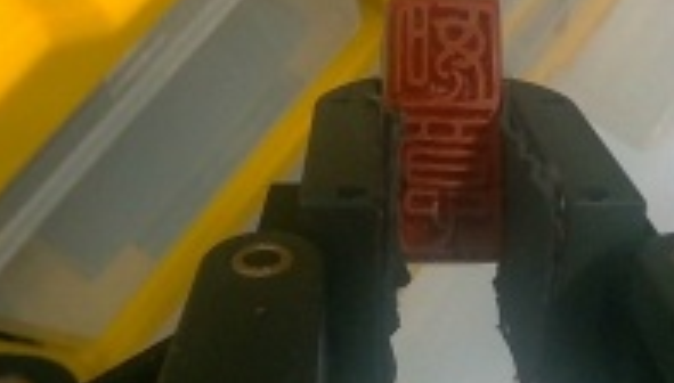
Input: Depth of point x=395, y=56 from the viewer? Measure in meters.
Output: 0.107 metres
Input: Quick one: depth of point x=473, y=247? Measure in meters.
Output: 0.104 metres
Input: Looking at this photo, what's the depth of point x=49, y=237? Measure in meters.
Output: 0.152 metres
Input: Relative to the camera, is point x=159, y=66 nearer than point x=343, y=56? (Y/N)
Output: Y
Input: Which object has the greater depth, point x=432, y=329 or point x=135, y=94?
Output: Point x=432, y=329
